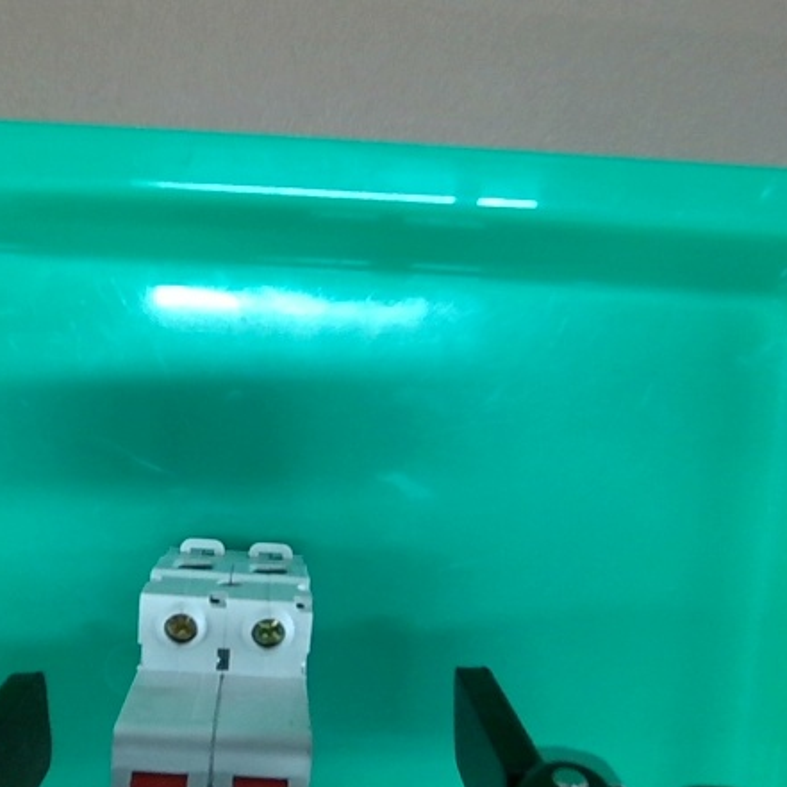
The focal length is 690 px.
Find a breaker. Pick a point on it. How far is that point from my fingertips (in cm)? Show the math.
Where the fingertips would meet: pixel (251, 682), depth: about 16.4 cm
Breaker: pixel (211, 759), depth: about 12.3 cm
Ahead = object depth - fingertip depth = 12.3 - 16.4 = -4.1 cm
Right of the fingertips: about -0.5 cm
Down from the fingertips: about -0.1 cm
Straight-line distance = sqrt(ahead^2 + right^2 + down^2) = sqrt((-4.1)^2 + (-0.5)^2 + (-0.1)^2) = 4.1 cm
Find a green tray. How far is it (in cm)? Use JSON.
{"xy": [539, 397], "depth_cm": 18.2}
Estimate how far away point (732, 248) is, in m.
0.158
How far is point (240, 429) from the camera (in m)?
0.180
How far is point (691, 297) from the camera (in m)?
0.178
